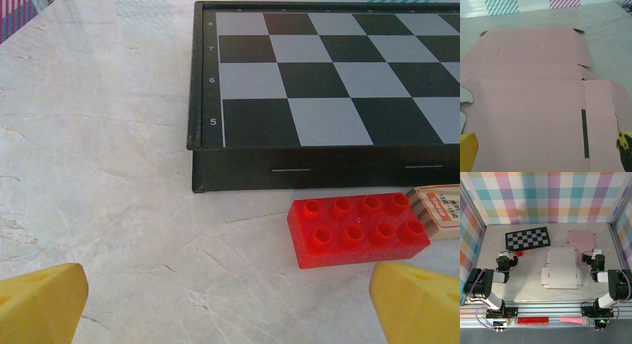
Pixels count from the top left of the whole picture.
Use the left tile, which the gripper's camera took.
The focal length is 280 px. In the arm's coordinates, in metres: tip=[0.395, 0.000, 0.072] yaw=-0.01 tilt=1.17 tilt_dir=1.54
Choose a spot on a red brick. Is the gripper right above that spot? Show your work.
Red brick: pixel (356, 229)
Spot straight below the gripper: (222, 320)
Error right in the picture ~ 0.066 m
Error up in the picture ~ 0.036 m
Picture right, in the arm's axes = (cos(yaw), sin(yaw)) = (cos(-0.01), sin(-0.01)) = (1.000, -0.010)
Picture up, in the arm's axes = (-sin(yaw), cos(yaw)) = (0.010, 1.000)
Move = error right * picture right + error up * picture up = 0.066 * (1.000, -0.010) + 0.036 * (0.010, 1.000) = (0.066, 0.035) m
Goal = tip + move = (0.395, 0.000) + (0.066, 0.035) = (0.461, 0.035) m
Length of the move = sqrt(0.066**2 + 0.035**2) = 0.075 m
Lined up (within 0.02 m)? 0.075 >= 0.02, so no
